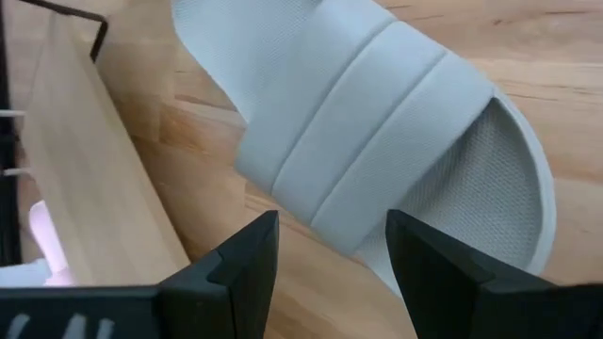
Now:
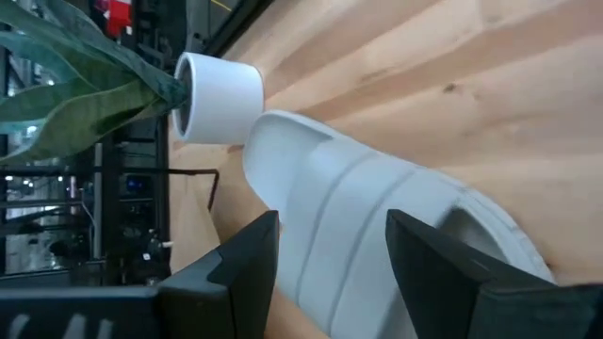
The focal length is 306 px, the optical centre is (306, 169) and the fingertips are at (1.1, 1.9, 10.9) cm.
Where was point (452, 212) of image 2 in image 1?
[487, 105]
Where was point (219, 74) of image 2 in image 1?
out of view
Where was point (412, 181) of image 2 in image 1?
[447, 65]
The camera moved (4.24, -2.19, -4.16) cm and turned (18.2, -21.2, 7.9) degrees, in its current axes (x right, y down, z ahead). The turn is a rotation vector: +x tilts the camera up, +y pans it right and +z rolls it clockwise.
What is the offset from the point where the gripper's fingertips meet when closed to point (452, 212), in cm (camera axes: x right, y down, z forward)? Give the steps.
Match in image 1: (487, 105)
Lens distortion: small
Without the rotation = (487, 105) rotated by (-18.2, 21.2, -7.9) degrees = (673, 157)
Shift in x = 673 - 452 = 221 px
Pixels from centre = 673 - 306 = 367 px
Depth = (focal length · move right - pixels from centre · move ahead) / shift = (306 · 4.24 - 367 · (-4.16)) / 221 = (1297.44 - (-1526.72)) / 221 = 2824.16 / 221 = 12.8 cm
Right of the camera = (x - centre x) · depth / focal length = (452 - 306) · 12.8 / 306 = 6.1 cm
Down from the camera = (y - centre y) · depth / focal length = (212 - 169) · 12.8 / 306 = 1.8 cm
Offset = (right, down, depth) - fingertips = (6.1, 1.8, 12.8) - (1.1, 1.9, 10.9) = (5.0, -0.1, 1.9) cm
Between the fingers? no
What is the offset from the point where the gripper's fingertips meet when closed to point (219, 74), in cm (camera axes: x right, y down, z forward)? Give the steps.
Match in image 1: out of view, so can't triangulate
Depth ≈ 30.8 cm
Right of the camera = (x - centre x) · depth / focal length = (219 - 306) · 30.8 / 306 = -8.8 cm
Down from the camera = (y - centre y) · depth / focal length = (74 - 169) · 30.8 / 306 = -9.6 cm
Offset = (right, down, depth) - fingertips = (-8.8, -9.6, 30.8) - (1.1, 1.9, 10.9) = (-9.9, -11.5, 19.9) cm
Between the fingers? no
